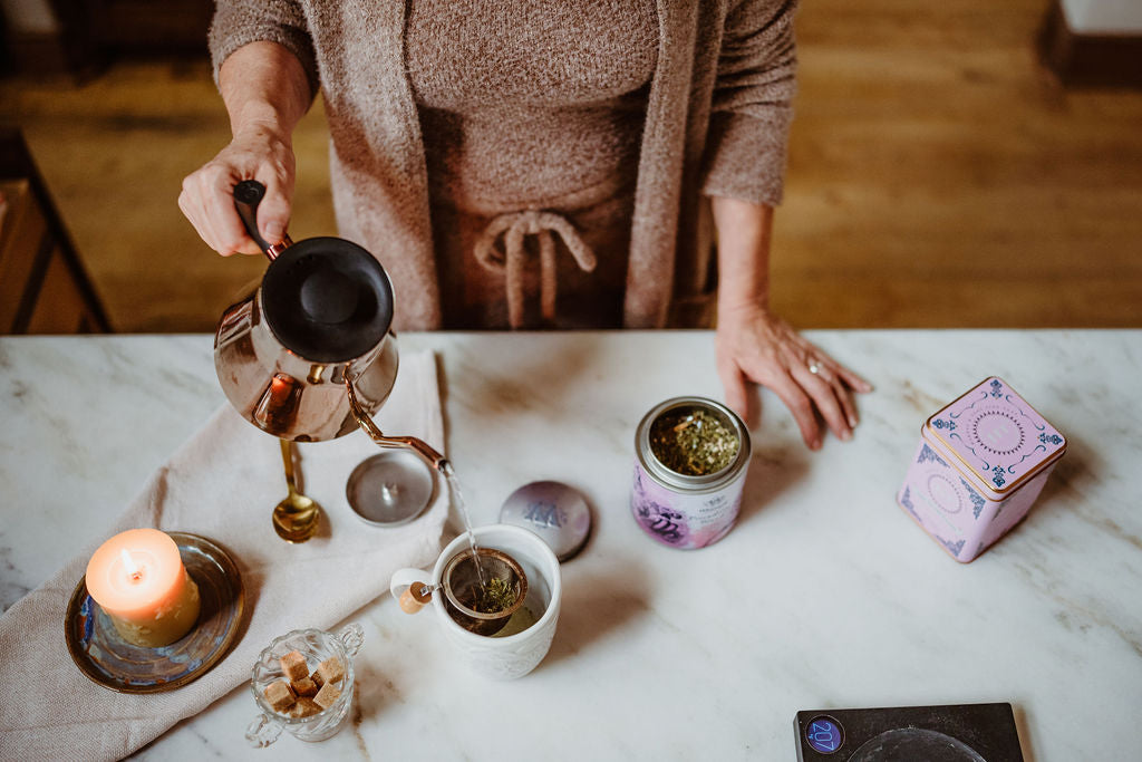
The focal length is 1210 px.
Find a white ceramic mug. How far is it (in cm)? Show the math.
Location: (539, 596)
Opposite edges: (473, 531), (528, 671)
Span in the image = sqrt((528 - 473)**2 + (671 - 531)**2) = 150 px
Actual span ~ 10.9 cm
Distance from the camera = focal length * actual span / span in the image = 1210 * 10.9 / 150 = 87.9 cm
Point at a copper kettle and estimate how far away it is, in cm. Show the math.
Location: (312, 340)
Opposite edges: (259, 183), (341, 434)
Span in the image = sqrt((341 - 259)**2 + (434 - 183)**2) = 264 px
Actual span ~ 18.0 cm
Distance from the camera = focal length * actual span / span in the image = 1210 * 18.0 / 264 = 82.5 cm
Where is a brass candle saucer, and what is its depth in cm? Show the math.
Location: (167, 658)
Opposite edges: (80, 669), (242, 587)
Span in the image = sqrt((242 - 80)**2 + (669 - 587)**2) = 182 px
Actual span ~ 13.7 cm
Distance from the camera = focal length * actual span / span in the image = 1210 * 13.7 / 182 = 91.1 cm
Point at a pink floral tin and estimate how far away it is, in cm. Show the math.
Location: (979, 468)
Opposite edges: (936, 538), (1022, 398)
Span in the image = sqrt((1022 - 936)**2 + (538 - 398)**2) = 164 px
Actual span ~ 12.6 cm
Distance from the camera = focal length * actual span / span in the image = 1210 * 12.6 / 164 = 93.0 cm
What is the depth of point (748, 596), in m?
0.953
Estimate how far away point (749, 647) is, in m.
0.927
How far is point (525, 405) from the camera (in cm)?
107.1
